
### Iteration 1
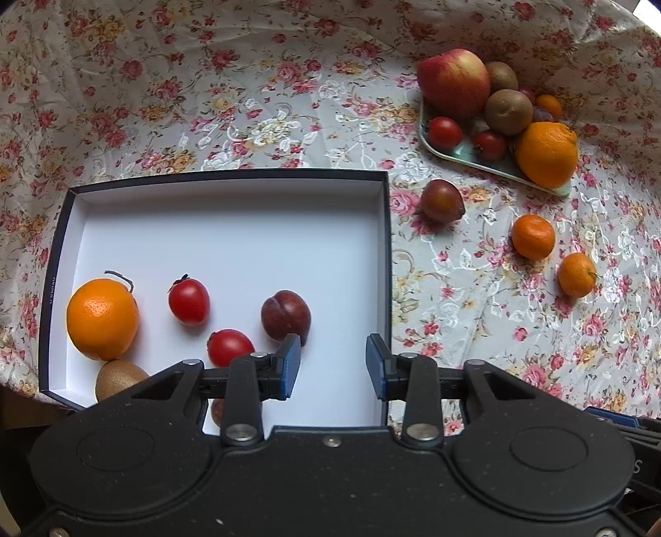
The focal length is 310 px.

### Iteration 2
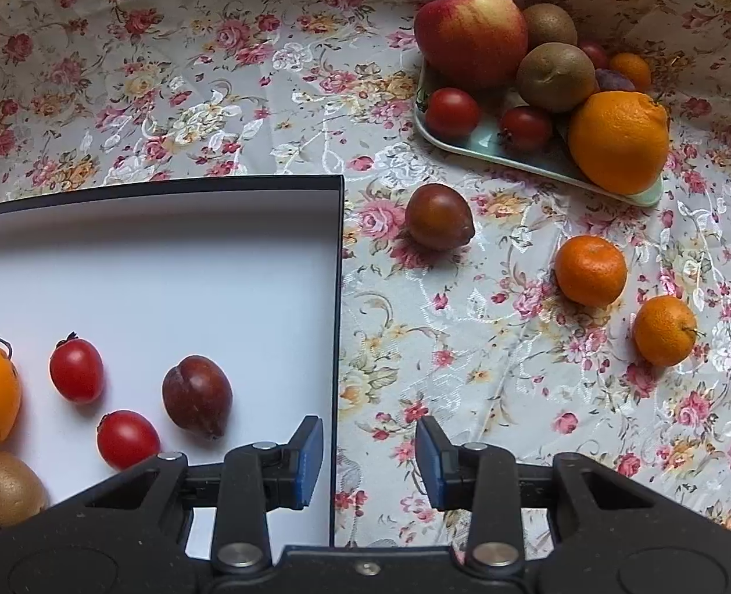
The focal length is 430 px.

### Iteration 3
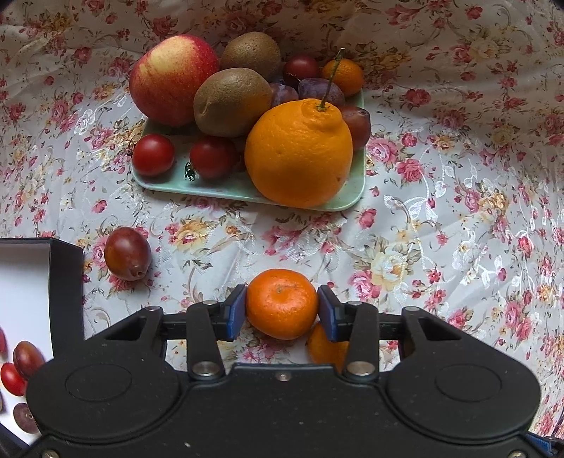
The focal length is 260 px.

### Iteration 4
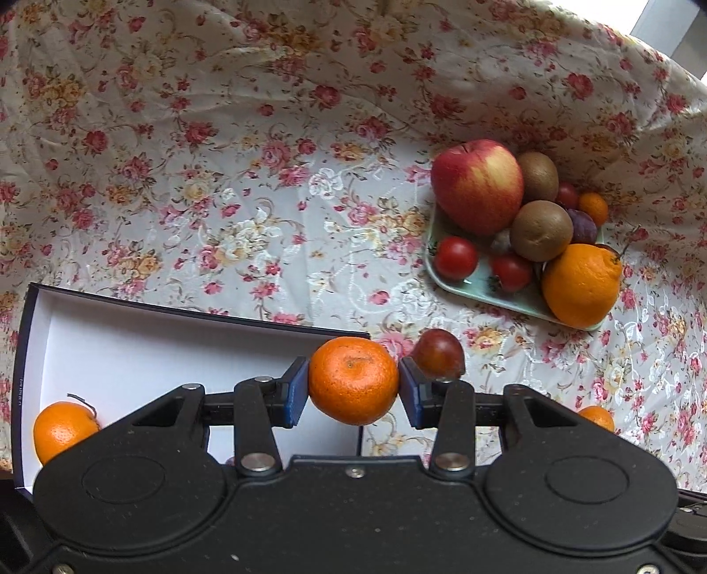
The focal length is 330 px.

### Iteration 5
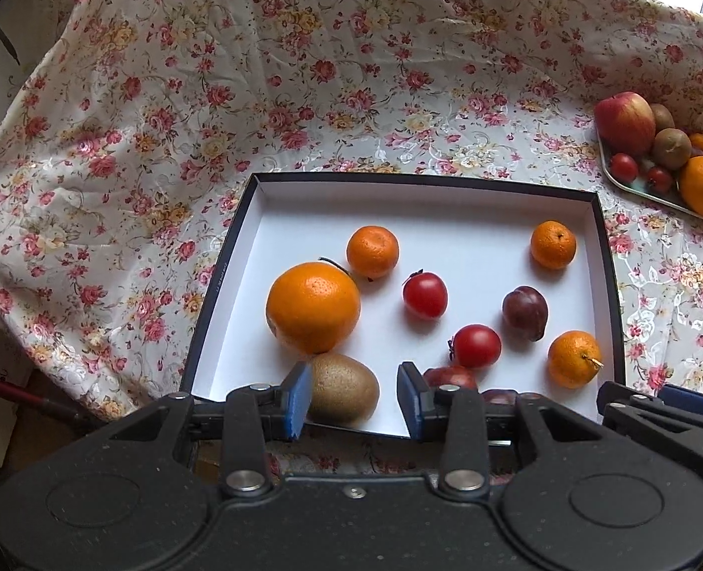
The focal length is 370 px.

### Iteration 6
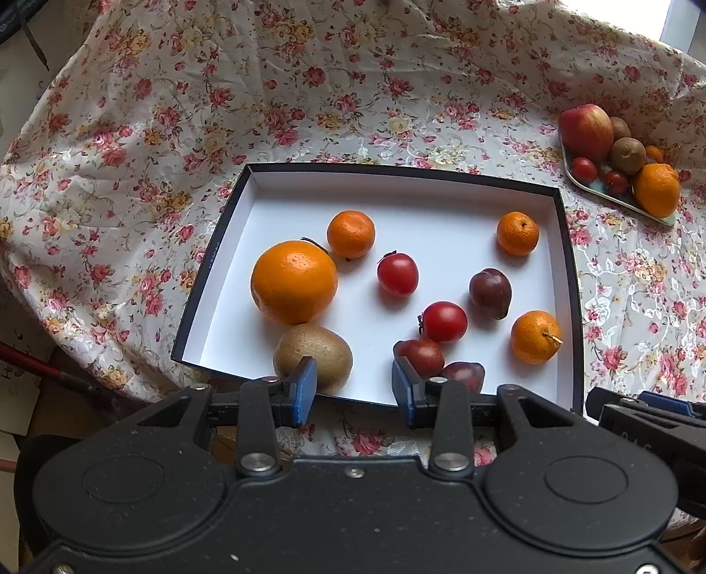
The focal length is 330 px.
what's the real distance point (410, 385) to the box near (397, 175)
23.4cm
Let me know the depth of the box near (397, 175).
29.6cm
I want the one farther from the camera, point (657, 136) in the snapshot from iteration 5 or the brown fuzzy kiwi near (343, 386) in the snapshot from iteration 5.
point (657, 136) in the snapshot from iteration 5
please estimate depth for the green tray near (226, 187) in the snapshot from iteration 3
18.3cm
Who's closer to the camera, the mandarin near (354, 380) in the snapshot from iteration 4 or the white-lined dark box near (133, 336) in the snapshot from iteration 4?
the mandarin
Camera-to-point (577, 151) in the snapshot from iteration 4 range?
23.7cm
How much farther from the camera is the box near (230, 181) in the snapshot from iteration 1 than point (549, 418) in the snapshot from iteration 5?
14.9cm
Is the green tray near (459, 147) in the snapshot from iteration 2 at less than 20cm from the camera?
no
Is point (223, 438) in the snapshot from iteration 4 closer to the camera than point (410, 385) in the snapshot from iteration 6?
no
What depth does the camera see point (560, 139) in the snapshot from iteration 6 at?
33.8cm
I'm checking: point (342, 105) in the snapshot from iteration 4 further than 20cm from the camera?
yes
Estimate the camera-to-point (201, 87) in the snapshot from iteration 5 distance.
32.5cm
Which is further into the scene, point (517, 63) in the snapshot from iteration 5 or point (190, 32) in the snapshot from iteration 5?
point (517, 63) in the snapshot from iteration 5
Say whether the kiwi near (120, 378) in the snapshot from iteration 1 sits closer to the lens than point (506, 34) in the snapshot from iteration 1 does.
yes
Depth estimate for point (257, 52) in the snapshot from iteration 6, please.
29.8cm
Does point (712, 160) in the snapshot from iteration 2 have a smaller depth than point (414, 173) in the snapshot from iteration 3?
no
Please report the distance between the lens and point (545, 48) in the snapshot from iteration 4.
18.7cm
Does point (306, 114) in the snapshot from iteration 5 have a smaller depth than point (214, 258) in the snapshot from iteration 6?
no
